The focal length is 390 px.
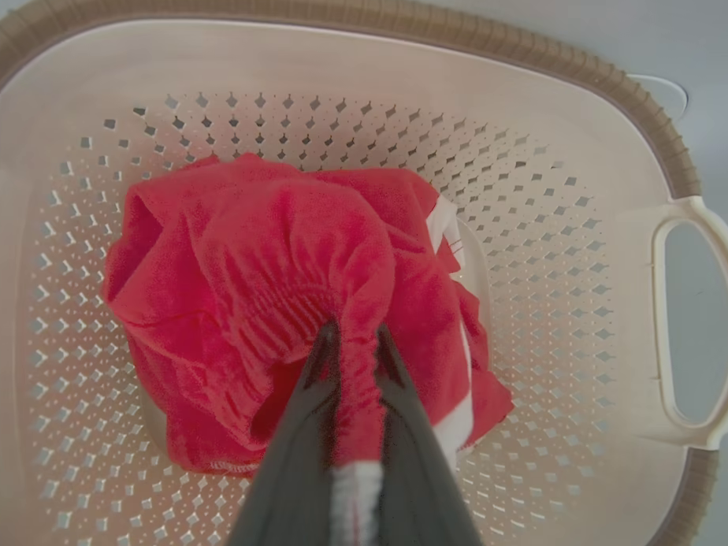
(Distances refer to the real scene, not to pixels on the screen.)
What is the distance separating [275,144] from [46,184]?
0.330 ft

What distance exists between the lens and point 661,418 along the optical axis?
15.4 cm

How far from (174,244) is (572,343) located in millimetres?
183

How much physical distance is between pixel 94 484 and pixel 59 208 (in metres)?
0.126

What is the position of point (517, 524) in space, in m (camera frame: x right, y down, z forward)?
(0.072, 0.119, 0.179)

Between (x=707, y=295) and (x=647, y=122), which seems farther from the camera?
(x=707, y=295)

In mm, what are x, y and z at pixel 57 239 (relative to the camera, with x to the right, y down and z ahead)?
(-133, -15, 158)

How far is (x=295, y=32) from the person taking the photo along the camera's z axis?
0.133 meters

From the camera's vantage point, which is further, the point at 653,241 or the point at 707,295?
the point at 707,295

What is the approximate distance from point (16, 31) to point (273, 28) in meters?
0.082

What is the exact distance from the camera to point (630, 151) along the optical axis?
0.152 meters

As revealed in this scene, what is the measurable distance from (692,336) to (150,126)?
0.473 m

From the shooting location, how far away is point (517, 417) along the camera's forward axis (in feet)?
0.682

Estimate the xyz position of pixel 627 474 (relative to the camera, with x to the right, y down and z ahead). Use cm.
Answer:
(11.1, 8.5, 15.9)

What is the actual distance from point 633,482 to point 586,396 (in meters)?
0.038

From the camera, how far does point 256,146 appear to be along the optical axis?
189 millimetres

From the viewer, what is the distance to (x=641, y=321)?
0.162 metres

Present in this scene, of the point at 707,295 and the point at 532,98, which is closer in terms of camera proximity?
the point at 532,98

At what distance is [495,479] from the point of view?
0.656 feet

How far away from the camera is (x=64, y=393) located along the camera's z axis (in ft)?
0.537

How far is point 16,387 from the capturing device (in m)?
0.146
